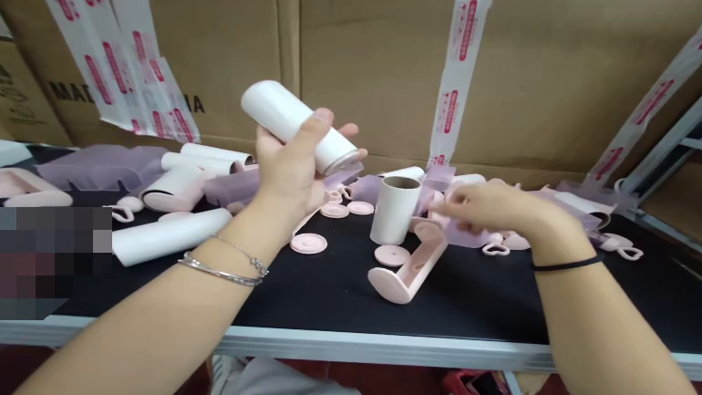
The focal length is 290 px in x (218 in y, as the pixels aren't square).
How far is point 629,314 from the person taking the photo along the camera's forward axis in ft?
0.570

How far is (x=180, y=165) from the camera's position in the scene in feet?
1.444

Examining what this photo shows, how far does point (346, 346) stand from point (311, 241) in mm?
146

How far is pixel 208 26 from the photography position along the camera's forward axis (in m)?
0.431

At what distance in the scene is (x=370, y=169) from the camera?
542mm

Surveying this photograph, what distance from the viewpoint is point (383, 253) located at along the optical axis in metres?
0.305

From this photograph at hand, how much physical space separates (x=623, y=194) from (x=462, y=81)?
1.334 feet

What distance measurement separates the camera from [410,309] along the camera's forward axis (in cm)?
24.5

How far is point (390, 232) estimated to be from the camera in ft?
1.055

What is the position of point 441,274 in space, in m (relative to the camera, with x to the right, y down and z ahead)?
(0.097, 0.109, 0.293)

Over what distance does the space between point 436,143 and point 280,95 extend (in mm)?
328

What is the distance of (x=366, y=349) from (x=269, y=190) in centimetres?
17.4

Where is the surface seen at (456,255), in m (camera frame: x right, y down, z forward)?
(0.123, 0.090, 0.321)

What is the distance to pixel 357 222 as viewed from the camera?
377 millimetres

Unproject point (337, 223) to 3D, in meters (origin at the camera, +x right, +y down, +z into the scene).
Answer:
(-0.017, 0.046, 0.371)

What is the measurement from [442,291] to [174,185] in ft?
1.155

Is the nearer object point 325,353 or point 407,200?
point 325,353

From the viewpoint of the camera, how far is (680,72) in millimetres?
413

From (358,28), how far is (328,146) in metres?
0.305
